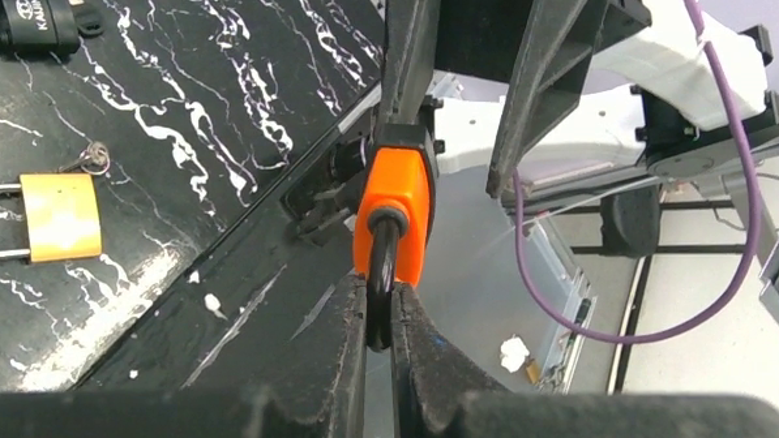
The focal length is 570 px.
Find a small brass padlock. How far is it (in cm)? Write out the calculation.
Pixel: (60, 196)
Opposite edges: (15, 183), (22, 257)
Size in the image = sqrt((22 - 15)^2 + (257 - 183)^2) = 74 px
Real size: about 5.7 cm
Depth = focal length * real size / size in the image = 570 * 5.7 / 74 = 43.9 cm
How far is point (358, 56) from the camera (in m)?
0.72
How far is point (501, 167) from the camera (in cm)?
18.3
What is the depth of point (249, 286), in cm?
54.6
